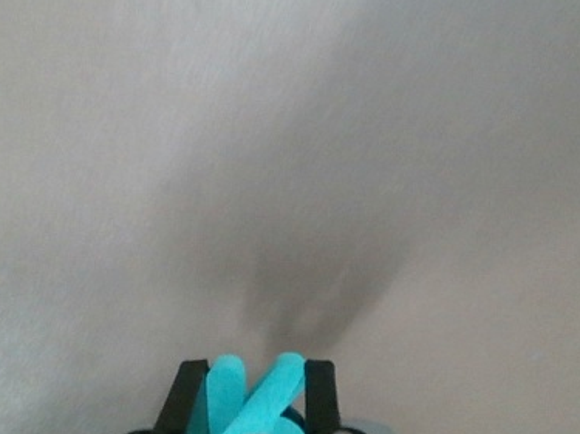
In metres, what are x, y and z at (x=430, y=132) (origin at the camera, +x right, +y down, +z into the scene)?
(0.047, -0.029, 0.198)

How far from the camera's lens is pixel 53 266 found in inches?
7.50

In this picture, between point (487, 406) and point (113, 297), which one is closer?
point (113, 297)

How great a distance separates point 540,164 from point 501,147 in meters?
0.015

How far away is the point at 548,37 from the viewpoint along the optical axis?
198mm

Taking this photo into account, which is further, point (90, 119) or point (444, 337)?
point (444, 337)

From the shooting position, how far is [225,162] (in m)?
0.192

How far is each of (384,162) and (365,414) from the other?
86 mm

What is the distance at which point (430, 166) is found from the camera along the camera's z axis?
19.9 centimetres

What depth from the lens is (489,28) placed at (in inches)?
7.68

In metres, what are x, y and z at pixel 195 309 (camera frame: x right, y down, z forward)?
(-0.031, 0.030, 0.197)

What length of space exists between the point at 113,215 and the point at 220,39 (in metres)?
0.065

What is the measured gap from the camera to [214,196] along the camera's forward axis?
0.193 m

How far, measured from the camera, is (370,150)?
0.196 m

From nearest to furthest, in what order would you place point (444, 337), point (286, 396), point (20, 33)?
point (286, 396)
point (20, 33)
point (444, 337)

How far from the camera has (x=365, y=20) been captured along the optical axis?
190 millimetres

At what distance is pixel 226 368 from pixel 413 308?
76mm

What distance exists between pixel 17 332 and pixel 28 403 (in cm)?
2.4

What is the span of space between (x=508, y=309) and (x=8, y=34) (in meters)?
0.187

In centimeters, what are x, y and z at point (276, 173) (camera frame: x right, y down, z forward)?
(-0.4, -1.4, 19.4)

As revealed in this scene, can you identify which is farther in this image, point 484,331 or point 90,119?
point 484,331

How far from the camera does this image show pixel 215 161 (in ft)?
0.627

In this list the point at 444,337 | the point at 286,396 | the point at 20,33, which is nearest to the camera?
the point at 286,396
